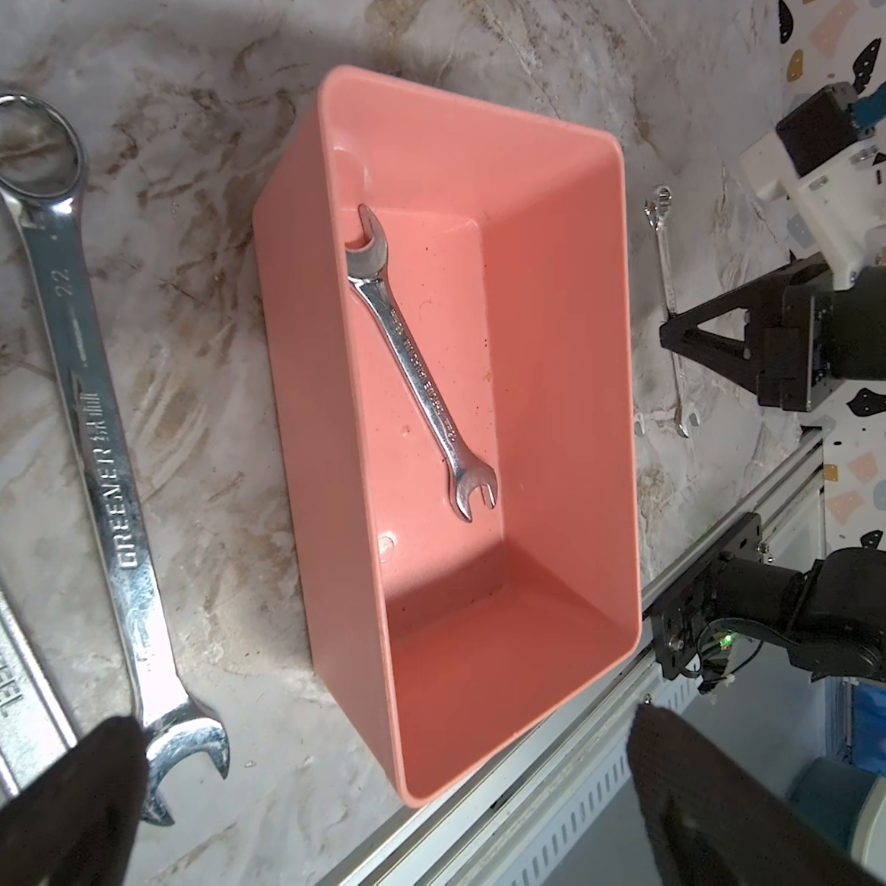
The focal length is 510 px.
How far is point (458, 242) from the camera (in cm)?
28.2
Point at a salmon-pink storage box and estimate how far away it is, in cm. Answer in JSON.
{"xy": [559, 575], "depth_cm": 29.4}
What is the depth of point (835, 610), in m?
0.386
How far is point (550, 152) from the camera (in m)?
0.215
